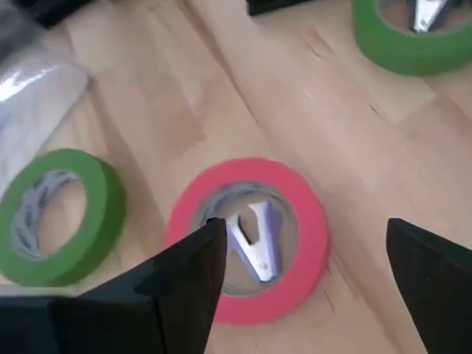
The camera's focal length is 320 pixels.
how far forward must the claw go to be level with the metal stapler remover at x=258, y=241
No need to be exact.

~11 cm

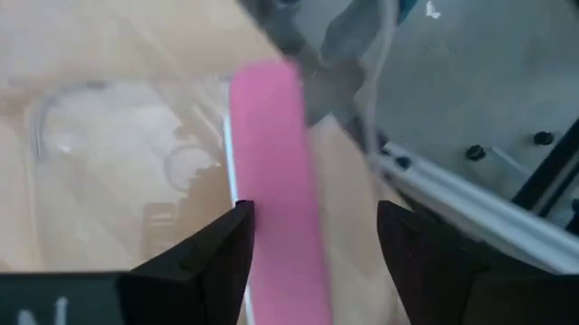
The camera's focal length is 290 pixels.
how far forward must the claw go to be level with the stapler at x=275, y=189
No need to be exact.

~1 cm

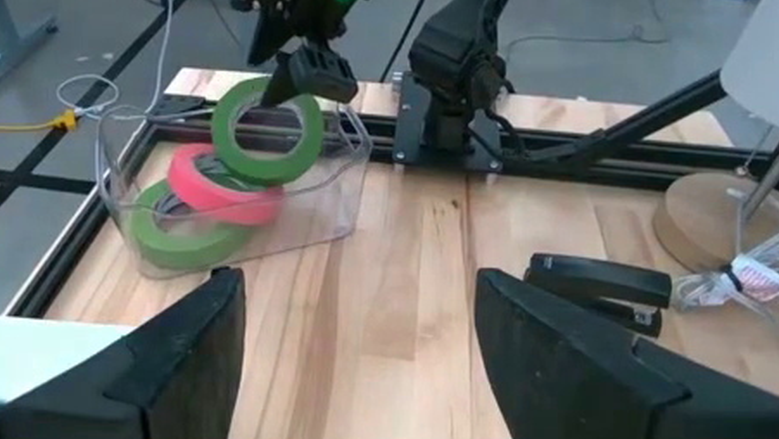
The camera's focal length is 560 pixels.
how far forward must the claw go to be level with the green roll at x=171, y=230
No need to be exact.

~39 cm

